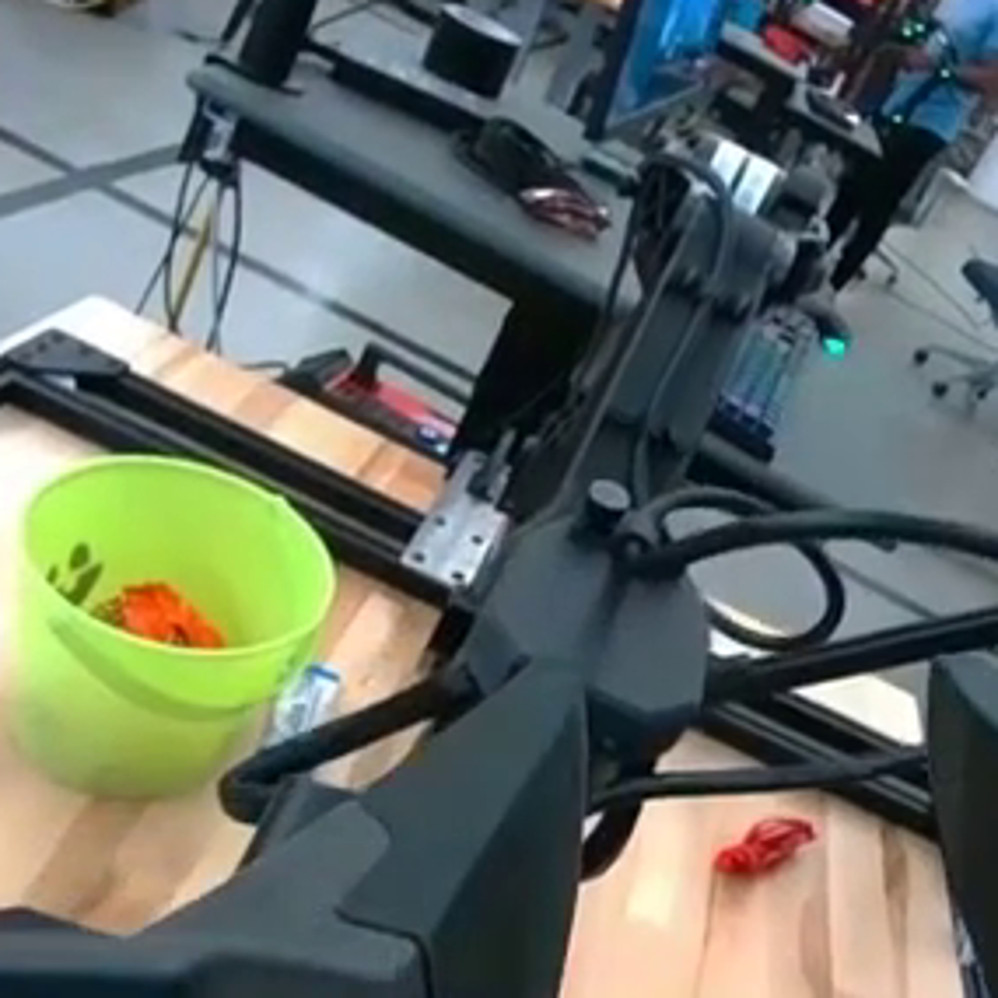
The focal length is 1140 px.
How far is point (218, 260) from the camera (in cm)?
124.8
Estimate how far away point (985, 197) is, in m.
5.730
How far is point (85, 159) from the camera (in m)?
3.119
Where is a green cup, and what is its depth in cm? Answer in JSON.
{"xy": [131, 705], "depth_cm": 50.2}
